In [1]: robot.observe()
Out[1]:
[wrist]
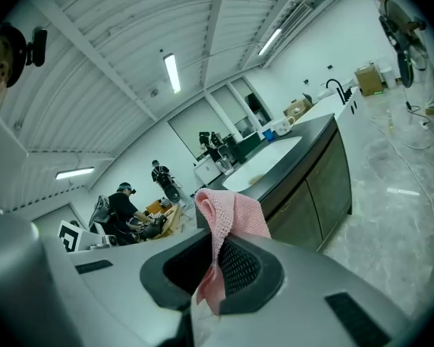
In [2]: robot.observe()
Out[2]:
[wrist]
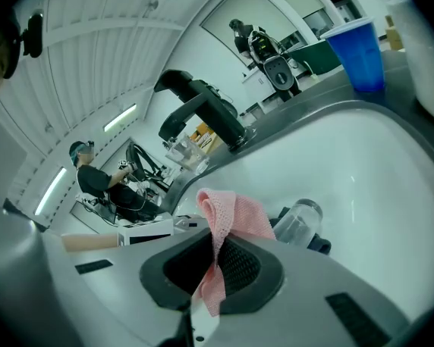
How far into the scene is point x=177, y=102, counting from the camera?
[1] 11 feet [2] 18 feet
1
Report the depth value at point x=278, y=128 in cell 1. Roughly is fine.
2 feet.
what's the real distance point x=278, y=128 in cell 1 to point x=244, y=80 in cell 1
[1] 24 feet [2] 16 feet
2
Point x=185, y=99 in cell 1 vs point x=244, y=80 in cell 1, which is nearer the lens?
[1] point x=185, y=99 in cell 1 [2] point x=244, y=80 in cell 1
1
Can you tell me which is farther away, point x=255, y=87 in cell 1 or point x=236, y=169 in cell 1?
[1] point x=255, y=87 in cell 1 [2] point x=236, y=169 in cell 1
1
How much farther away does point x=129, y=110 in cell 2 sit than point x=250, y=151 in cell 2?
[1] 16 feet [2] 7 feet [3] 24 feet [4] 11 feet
2
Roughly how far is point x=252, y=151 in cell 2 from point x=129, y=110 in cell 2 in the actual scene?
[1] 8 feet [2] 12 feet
2
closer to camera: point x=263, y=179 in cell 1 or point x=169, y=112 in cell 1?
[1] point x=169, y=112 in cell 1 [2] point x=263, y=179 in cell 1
2
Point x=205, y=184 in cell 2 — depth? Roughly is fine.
1 foot.
